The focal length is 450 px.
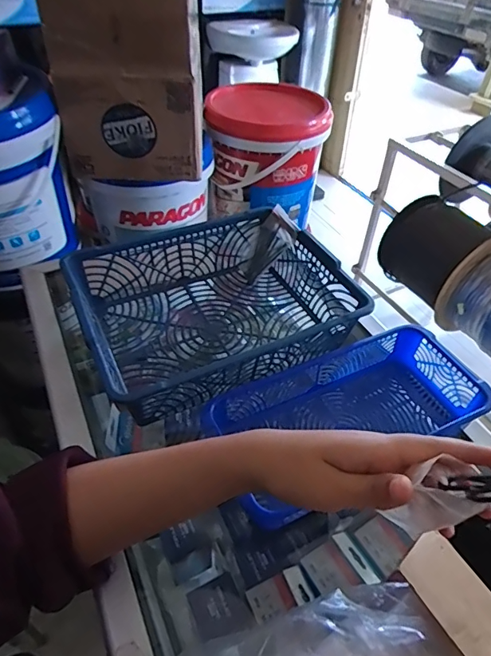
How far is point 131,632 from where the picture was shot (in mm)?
332

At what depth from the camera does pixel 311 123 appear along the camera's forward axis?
1064 millimetres

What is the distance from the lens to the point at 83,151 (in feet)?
2.694

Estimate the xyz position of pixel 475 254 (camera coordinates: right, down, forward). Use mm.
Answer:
(658, -212, 1277)

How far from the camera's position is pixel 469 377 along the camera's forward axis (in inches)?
18.12

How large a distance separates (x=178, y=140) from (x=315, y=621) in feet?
2.473

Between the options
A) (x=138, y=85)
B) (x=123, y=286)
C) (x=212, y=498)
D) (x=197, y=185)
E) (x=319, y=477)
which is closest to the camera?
(x=319, y=477)

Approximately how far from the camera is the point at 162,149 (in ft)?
2.709

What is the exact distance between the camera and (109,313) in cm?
57.2

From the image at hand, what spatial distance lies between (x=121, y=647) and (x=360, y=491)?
0.217 meters

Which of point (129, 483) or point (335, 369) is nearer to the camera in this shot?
point (129, 483)

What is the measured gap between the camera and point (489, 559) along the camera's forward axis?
0.317 metres

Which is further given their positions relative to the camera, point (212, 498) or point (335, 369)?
point (335, 369)

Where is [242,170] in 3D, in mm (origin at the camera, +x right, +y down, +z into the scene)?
(-7, -389, 1102)

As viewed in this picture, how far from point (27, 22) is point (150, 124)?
6.412 feet

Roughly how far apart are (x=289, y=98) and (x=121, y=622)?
117.2cm

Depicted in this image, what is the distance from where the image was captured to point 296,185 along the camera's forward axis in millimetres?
1172

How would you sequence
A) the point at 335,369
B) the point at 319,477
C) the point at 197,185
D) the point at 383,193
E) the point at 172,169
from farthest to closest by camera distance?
the point at 383,193 > the point at 197,185 > the point at 172,169 > the point at 335,369 > the point at 319,477

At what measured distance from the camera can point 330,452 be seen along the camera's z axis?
0.260 meters

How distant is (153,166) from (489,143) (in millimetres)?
1209

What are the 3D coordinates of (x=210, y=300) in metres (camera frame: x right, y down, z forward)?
(-0.049, -0.039, 0.627)

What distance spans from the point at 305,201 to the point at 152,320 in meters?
0.808

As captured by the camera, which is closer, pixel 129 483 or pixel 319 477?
pixel 319 477
